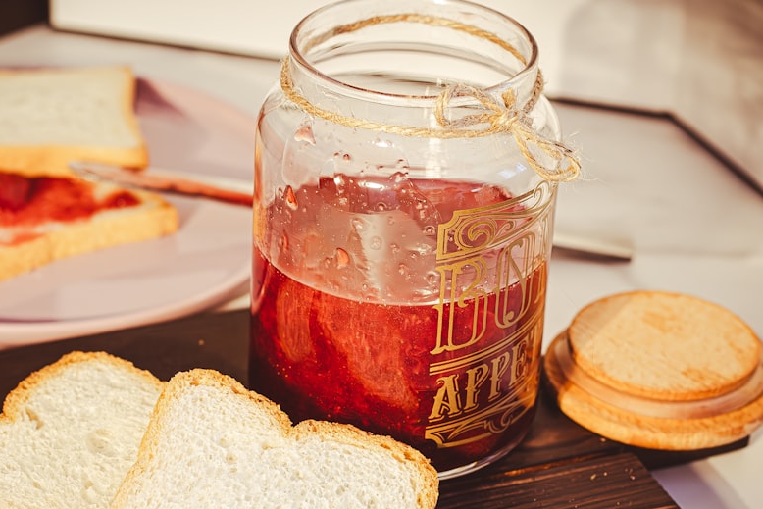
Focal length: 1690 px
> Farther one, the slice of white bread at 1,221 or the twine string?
The slice of white bread is the farther one.
